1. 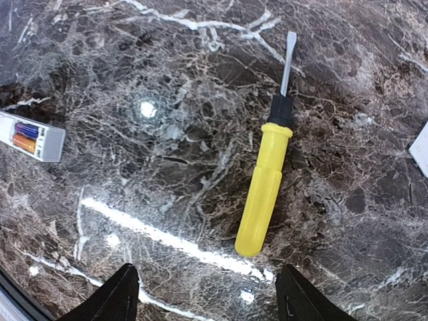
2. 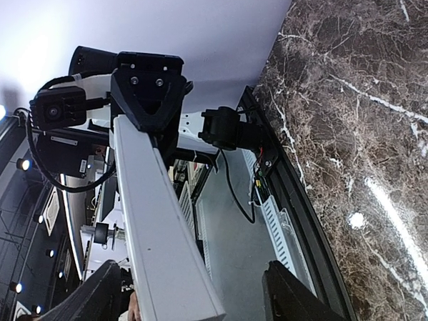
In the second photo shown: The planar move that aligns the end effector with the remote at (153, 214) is 1.6 cm left and 2.2 cm up.
